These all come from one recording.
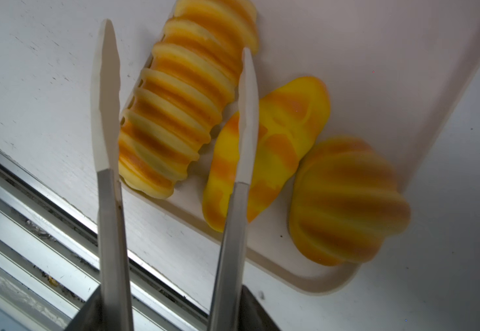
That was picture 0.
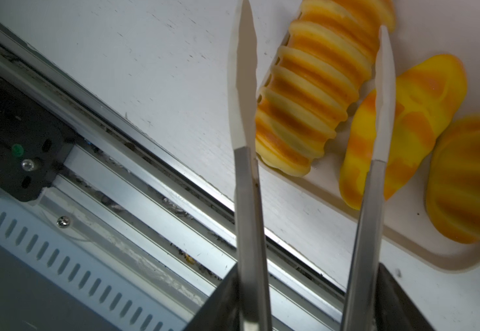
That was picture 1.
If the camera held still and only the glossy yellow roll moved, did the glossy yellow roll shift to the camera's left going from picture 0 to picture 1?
no
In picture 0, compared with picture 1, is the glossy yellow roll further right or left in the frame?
left
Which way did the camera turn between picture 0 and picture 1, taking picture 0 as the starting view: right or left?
left
